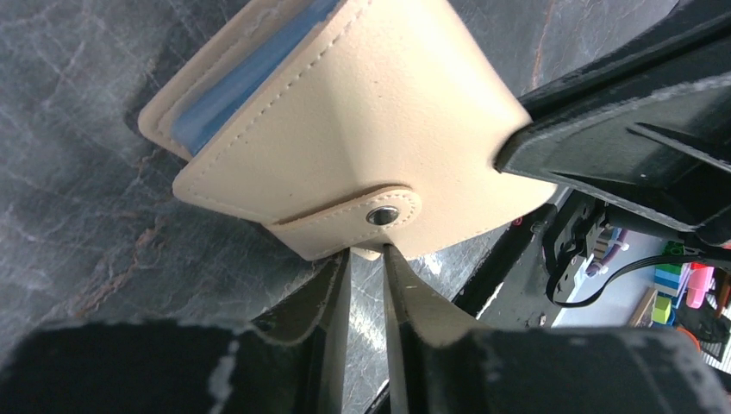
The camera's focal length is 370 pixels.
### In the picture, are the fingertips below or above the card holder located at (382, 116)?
below

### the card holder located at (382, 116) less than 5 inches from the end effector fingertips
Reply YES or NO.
YES

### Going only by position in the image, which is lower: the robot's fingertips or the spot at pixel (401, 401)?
the spot at pixel (401, 401)

